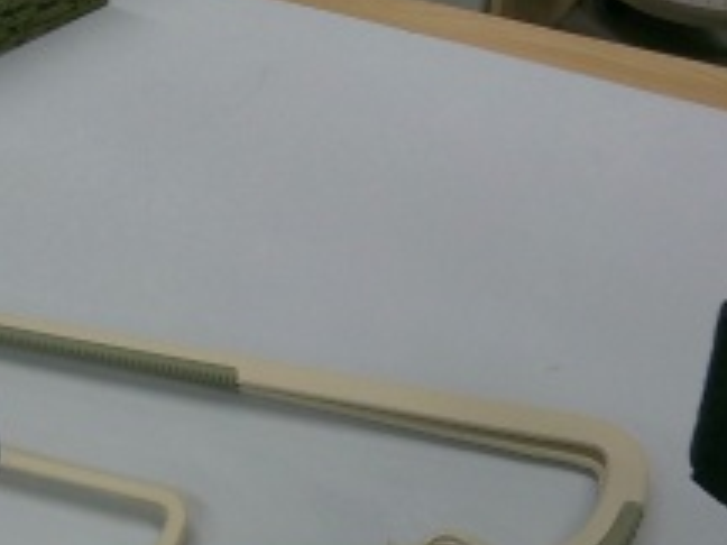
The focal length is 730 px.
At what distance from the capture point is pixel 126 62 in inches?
17.77

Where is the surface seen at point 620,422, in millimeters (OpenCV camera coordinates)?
(85, 50, 255)

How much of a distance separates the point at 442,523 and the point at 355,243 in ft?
0.44

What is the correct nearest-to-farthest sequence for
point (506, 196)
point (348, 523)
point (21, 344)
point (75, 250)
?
point (348, 523), point (21, 344), point (75, 250), point (506, 196)

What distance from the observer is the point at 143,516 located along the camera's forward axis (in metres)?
0.22

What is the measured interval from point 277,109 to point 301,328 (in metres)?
0.17

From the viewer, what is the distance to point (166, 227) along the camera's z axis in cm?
32.9

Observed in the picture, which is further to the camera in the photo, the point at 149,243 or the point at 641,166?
the point at 641,166

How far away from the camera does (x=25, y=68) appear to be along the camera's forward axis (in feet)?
1.45

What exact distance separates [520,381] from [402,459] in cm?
5.4

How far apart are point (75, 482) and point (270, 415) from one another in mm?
68

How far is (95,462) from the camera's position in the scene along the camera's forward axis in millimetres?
235

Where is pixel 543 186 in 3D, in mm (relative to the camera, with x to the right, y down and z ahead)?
(83, -40, 354)

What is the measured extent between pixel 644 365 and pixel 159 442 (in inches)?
6.83

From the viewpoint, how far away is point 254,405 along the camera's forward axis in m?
0.25

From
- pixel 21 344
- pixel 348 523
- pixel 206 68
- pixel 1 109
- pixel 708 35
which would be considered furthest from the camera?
pixel 708 35

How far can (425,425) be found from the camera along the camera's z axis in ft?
0.82

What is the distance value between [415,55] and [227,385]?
0.28 metres

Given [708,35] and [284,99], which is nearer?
[284,99]

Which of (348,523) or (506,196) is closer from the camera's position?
(348,523)

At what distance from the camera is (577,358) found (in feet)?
0.90

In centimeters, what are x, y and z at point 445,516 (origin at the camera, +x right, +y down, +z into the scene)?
(2.4, 7.4, 22.6)

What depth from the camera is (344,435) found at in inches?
9.70
